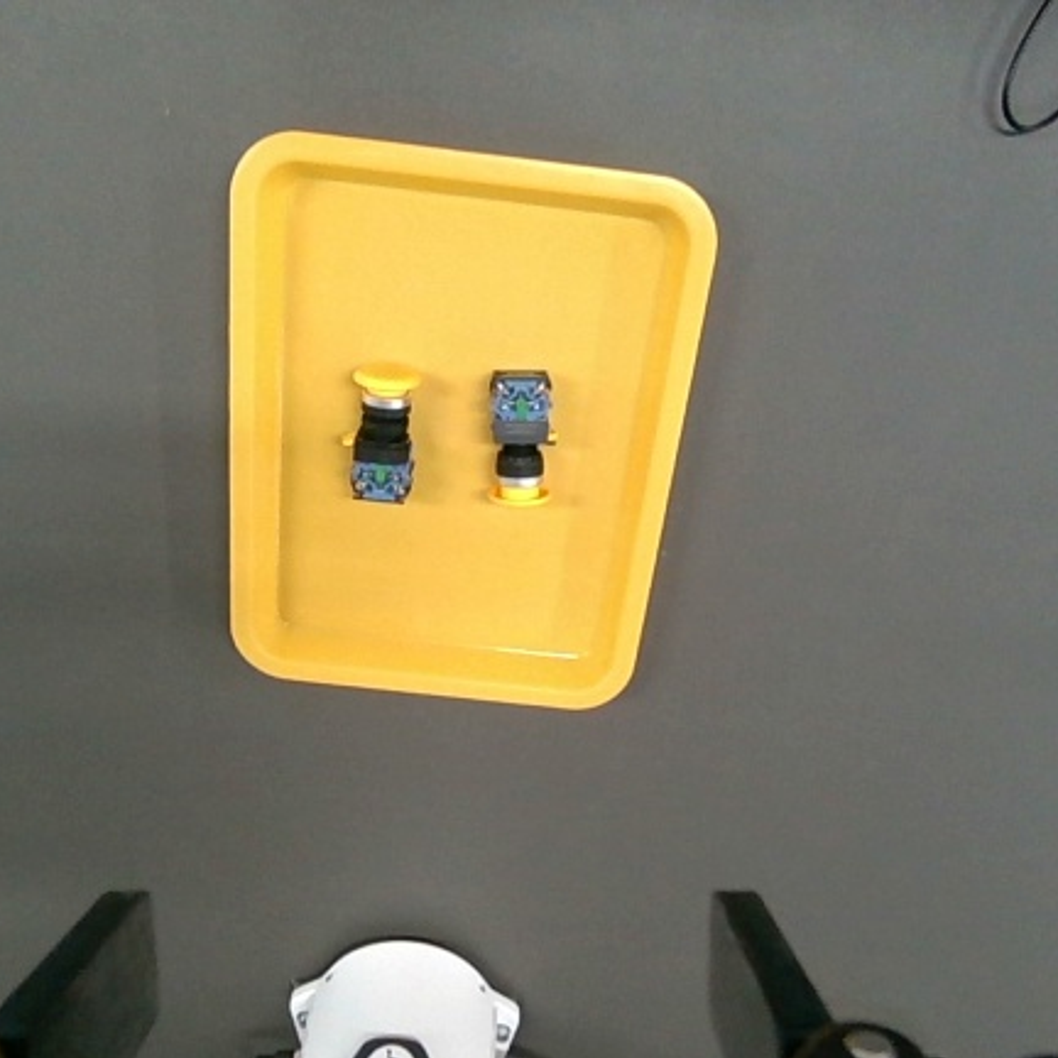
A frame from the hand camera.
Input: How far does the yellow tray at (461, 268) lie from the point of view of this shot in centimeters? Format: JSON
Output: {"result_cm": 55.0}
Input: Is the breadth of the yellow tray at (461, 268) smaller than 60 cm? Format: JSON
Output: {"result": true}
